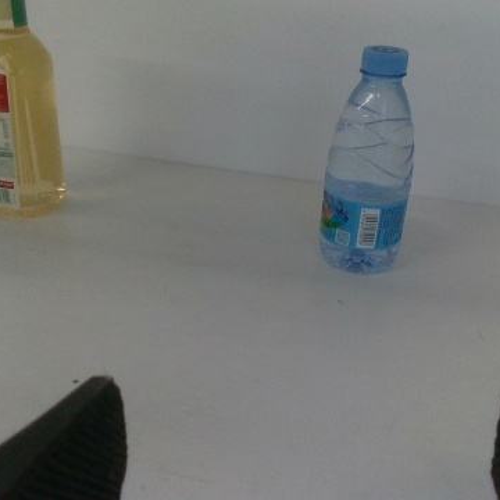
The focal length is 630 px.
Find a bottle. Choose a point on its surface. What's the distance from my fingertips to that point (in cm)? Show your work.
Where the fingertips would meet: at (316, 417), depth ≈ 11.9 cm
Bottle: at (372, 145), depth ≈ 44.7 cm
Forward = object depth - fingertip depth = 44.7 - 11.9 = 32.8 cm
Right of the fingertips ≈ 5.8 cm
Down from the fingertips ≈ -10.6 cm
Straight-line distance = √(forward² + right² + down²) = √(32.8² + 5.8² + (-10.6)²) = 35.0 cm
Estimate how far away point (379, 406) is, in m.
0.366
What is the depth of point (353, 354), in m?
0.407
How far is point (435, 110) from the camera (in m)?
0.600
